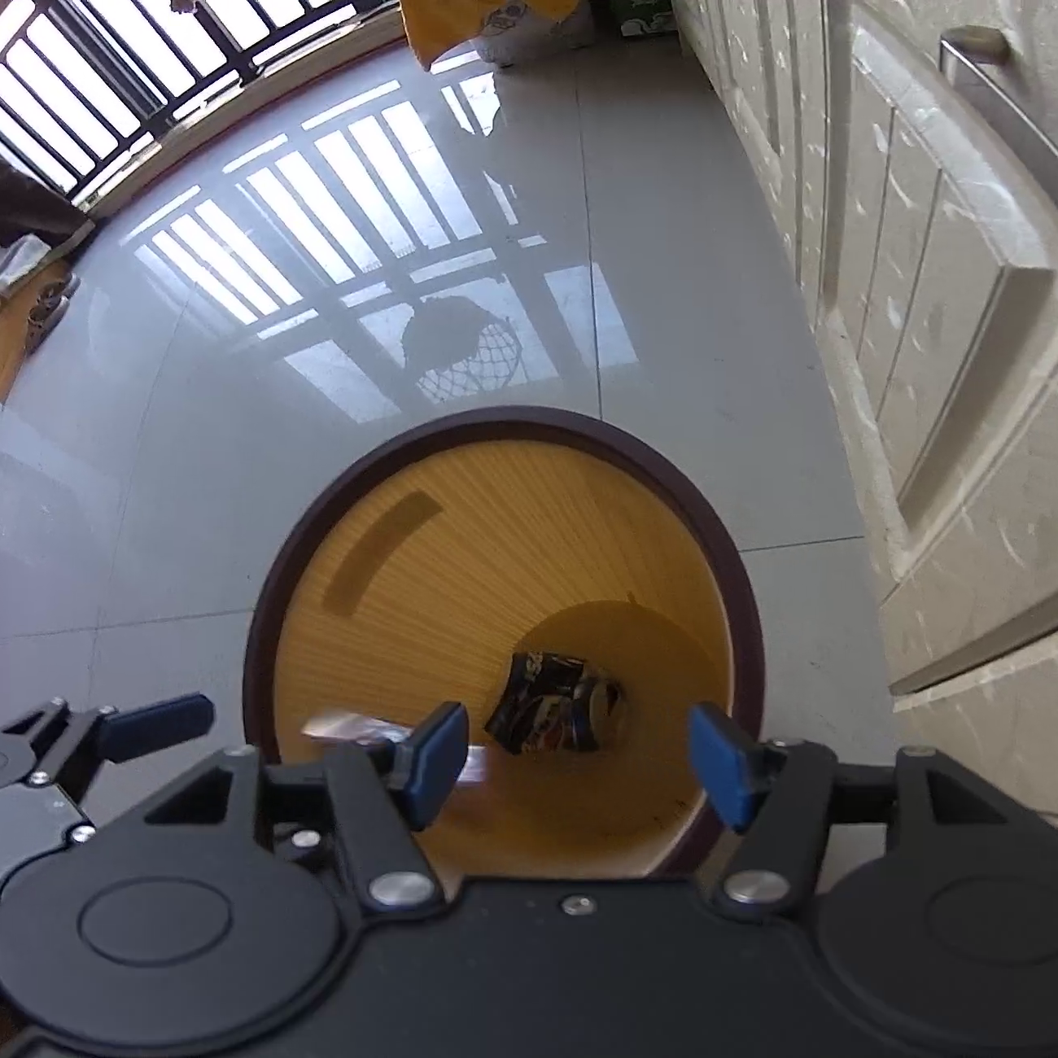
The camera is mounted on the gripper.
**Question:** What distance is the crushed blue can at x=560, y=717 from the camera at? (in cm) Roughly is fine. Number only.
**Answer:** 44

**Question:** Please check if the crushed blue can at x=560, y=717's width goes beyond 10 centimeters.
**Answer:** No

